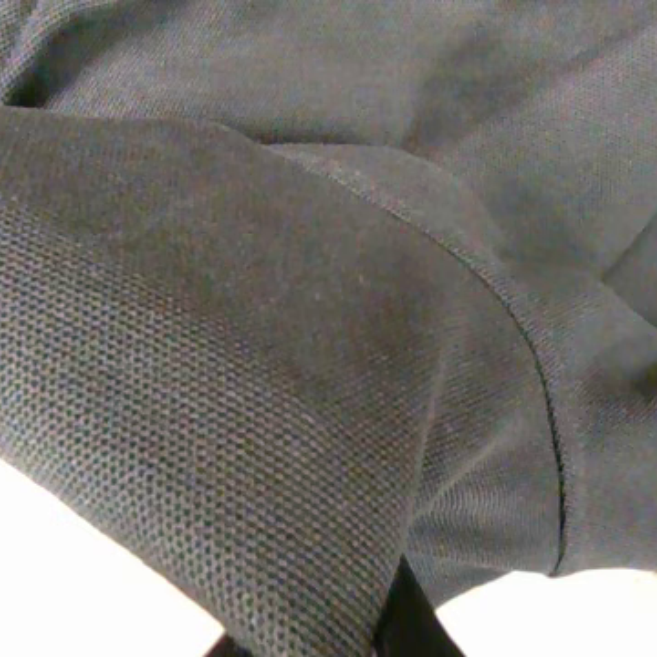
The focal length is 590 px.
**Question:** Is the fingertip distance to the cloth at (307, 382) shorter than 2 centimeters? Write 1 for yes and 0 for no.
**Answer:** 0

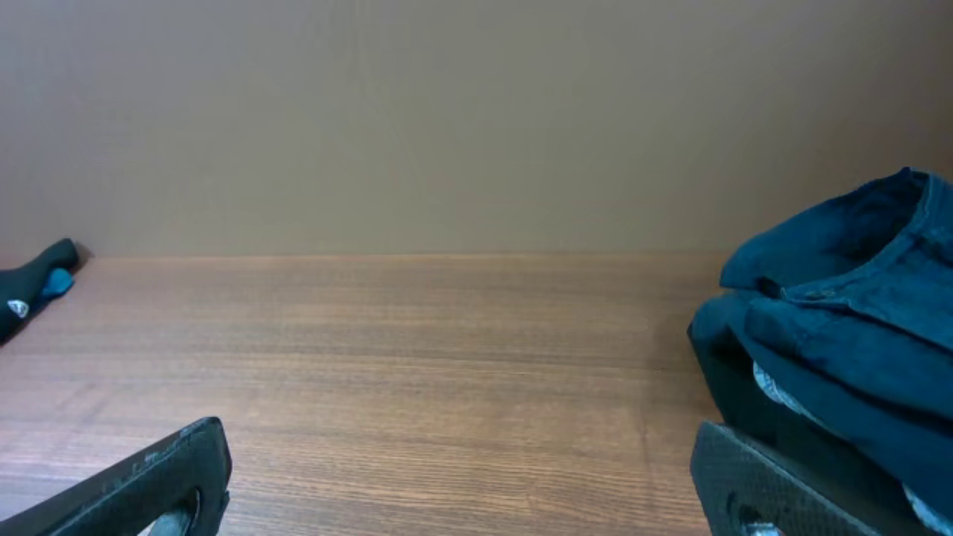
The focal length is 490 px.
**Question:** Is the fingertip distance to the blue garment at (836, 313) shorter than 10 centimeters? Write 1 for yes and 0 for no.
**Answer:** 0

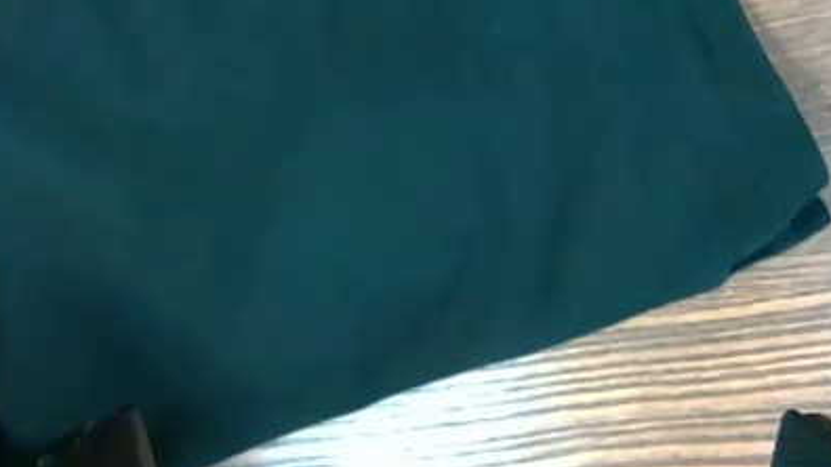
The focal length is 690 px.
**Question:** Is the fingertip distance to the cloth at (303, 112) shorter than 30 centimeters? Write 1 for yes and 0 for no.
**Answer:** 1

